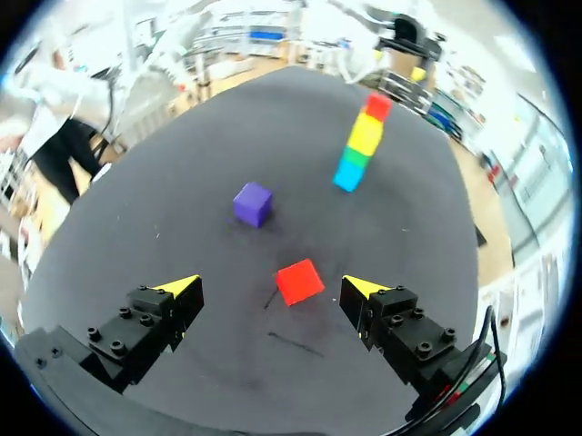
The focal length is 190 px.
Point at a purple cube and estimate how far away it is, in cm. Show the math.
Position in the image: (251, 203)
Edge pixels: (243, 220), (262, 187)
Size in the image = sqrt((262 - 243)**2 + (220 - 187)**2) = 38 px
Real size ~ 4.0 cm
Depth = focal length * real size / size in the image = 190 * 4.0 / 38 = 20.0 cm
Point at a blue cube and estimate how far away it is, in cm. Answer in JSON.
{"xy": [348, 176], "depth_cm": 23.8}
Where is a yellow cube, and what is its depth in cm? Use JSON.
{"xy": [366, 132], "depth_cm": 19.0}
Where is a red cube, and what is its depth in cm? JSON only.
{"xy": [297, 281], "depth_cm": 14.8}
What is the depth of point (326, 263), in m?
0.189
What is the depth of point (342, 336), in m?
0.148
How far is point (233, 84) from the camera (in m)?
2.376
